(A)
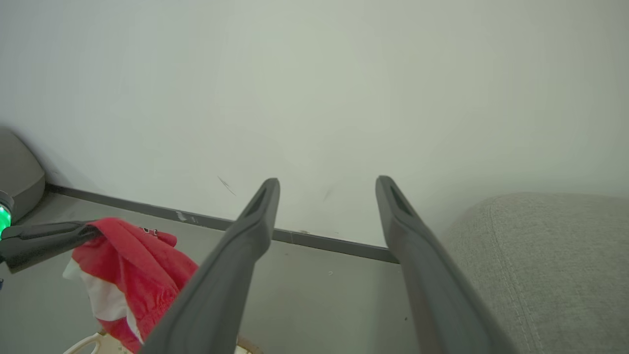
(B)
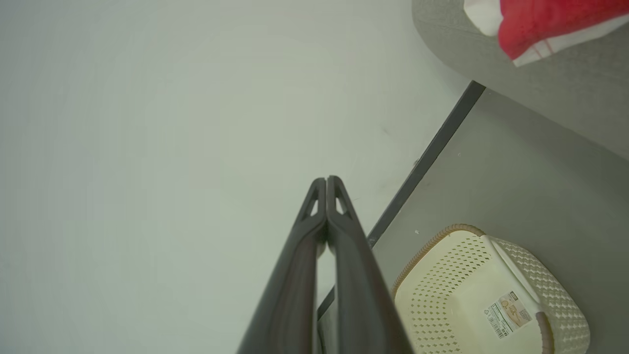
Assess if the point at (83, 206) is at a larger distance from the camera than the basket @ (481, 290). Yes
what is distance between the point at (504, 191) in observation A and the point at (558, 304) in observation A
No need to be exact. 27 cm
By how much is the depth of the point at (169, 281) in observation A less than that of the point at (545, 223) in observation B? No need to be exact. 18 cm
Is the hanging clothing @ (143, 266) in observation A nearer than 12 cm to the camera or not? No
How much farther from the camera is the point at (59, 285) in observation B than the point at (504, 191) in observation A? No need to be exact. 45 cm
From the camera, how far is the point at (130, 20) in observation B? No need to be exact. 40 cm
